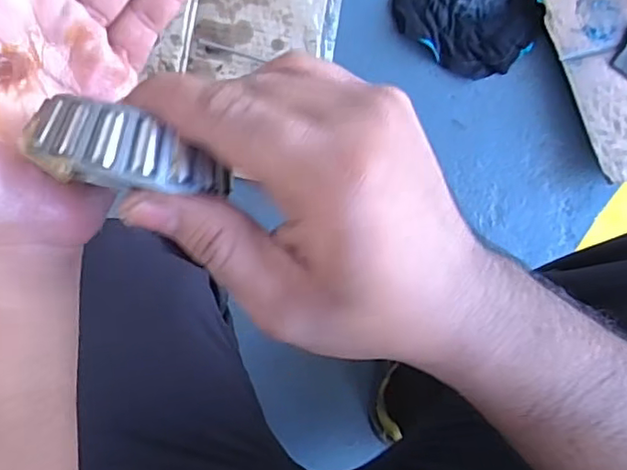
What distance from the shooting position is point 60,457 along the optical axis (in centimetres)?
25.7

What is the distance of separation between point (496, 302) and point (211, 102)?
0.394 feet

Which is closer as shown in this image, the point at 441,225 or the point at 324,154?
the point at 324,154

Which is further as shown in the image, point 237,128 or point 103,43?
point 103,43

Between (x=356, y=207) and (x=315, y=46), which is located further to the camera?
(x=315, y=46)

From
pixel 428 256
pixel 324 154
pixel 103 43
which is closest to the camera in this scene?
pixel 324 154

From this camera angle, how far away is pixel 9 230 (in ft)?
0.655

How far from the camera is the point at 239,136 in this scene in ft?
0.542

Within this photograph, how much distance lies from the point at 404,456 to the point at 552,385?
0.281 metres

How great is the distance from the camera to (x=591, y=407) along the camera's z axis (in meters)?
0.221

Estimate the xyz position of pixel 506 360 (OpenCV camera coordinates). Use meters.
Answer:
(0.066, 0.043, 0.212)

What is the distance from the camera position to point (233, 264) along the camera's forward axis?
7.16 inches

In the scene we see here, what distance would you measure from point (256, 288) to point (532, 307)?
104 millimetres

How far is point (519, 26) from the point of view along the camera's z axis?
79.6 cm

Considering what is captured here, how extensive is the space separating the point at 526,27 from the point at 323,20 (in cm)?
26.9

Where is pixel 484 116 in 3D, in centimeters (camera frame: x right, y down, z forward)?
(22.2, -15.7, 79.2)

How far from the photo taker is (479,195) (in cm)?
79.1

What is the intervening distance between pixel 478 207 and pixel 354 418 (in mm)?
322

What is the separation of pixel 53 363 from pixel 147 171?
11.2cm

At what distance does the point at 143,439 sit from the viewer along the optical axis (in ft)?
1.434

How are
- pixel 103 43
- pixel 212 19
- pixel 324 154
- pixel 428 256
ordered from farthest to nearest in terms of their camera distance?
pixel 212 19, pixel 103 43, pixel 428 256, pixel 324 154

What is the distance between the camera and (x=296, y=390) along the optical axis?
0.799m

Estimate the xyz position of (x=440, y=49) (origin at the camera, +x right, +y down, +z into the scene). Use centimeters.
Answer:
(16.6, -24.8, 79.5)
